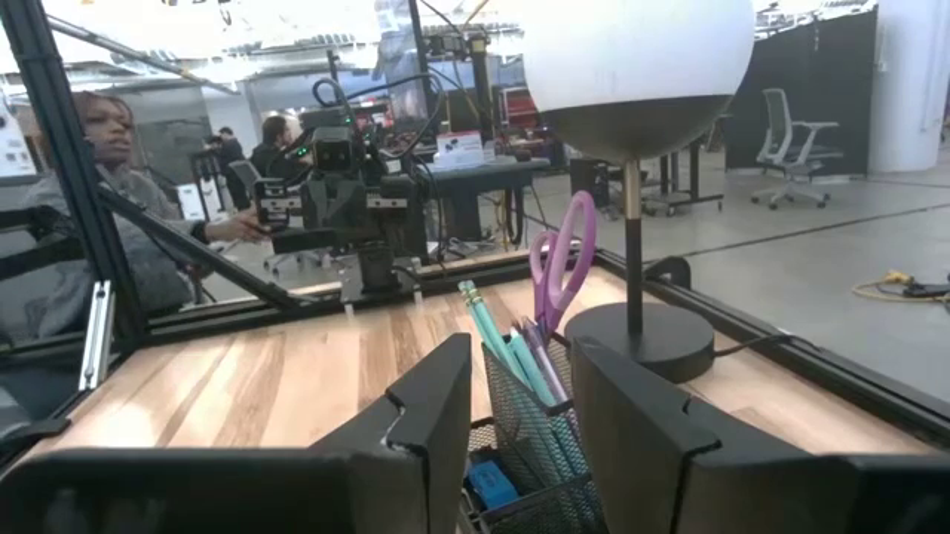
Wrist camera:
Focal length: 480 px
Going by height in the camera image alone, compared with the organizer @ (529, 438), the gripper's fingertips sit higher.
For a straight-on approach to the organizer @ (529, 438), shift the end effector 2.2 cm to the right and 15.0 cm down.
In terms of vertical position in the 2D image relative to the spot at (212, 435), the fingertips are further up.
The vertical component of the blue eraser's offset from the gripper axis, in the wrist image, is 19.3 cm down.
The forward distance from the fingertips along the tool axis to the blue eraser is 15.3 cm.
